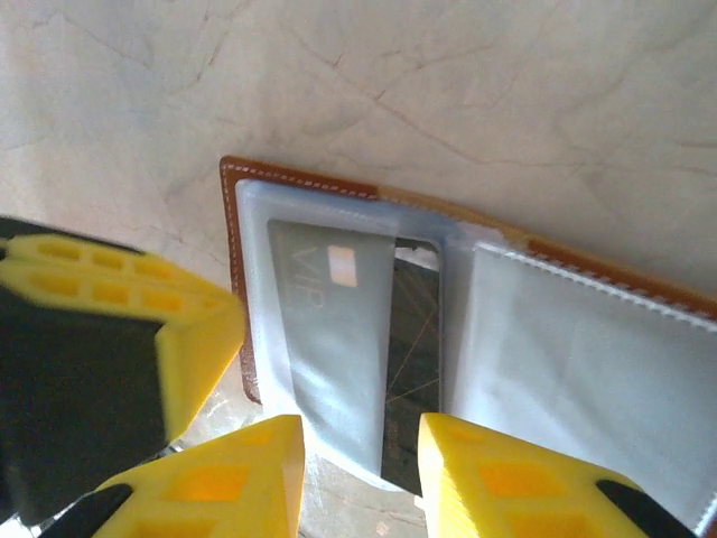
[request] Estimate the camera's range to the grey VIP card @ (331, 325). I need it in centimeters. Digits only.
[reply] 12.7
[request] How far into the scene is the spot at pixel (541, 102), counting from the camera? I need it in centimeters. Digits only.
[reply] 8.7
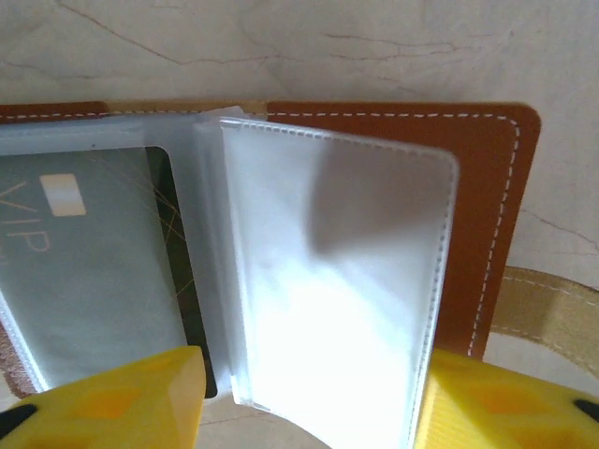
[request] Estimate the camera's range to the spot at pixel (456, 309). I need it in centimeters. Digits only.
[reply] 10.5
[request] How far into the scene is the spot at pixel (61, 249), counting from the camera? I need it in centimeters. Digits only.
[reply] 10.2
